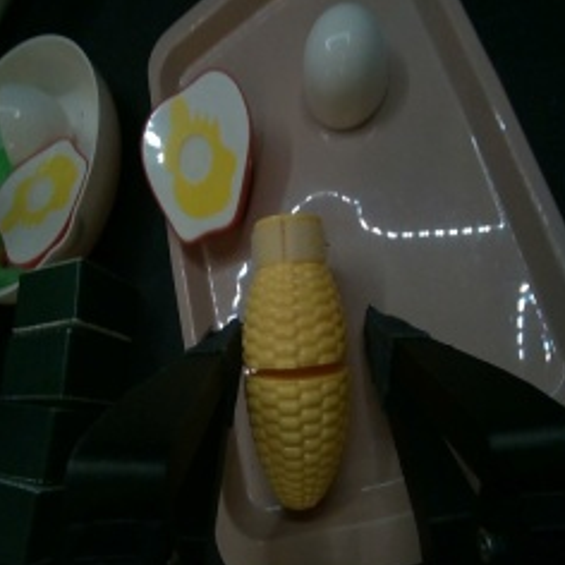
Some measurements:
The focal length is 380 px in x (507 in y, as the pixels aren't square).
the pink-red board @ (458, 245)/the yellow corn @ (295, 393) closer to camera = The yellow corn.
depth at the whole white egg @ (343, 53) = 156 mm.
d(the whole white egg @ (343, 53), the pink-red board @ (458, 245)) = 75 mm.
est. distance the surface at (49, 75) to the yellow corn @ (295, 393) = 212 mm.
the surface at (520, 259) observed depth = 139 mm.
